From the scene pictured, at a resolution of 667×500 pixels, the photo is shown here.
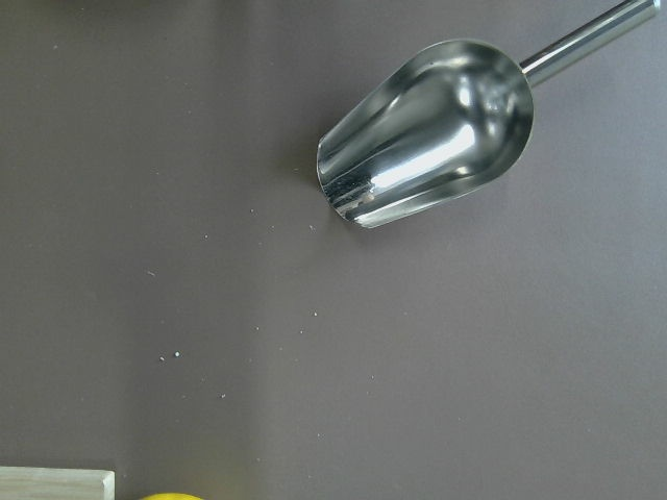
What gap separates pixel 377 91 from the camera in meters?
0.317

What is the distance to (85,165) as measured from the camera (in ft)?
1.120

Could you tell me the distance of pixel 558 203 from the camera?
1.158 feet

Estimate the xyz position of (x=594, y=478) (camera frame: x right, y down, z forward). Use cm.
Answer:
(19.1, 17.0, 35.3)

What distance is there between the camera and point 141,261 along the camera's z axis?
34.2 cm

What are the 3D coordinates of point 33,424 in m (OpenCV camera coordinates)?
(-0.213, 0.125, 0.339)

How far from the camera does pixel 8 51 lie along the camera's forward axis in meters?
0.340

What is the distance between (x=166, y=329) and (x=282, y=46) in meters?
0.219

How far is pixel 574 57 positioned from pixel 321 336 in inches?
9.86

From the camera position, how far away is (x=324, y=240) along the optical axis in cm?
34.7

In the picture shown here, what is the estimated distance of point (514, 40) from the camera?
35.2 cm

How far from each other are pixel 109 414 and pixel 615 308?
1.225ft

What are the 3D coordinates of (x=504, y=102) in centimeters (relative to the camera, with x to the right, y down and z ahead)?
(11.3, -9.7, 31.9)

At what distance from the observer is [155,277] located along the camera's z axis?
0.343 m

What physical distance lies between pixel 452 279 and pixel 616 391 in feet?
0.483

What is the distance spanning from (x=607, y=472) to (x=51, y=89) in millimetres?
489

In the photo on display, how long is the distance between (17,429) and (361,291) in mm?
262

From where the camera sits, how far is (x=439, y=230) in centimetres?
35.0
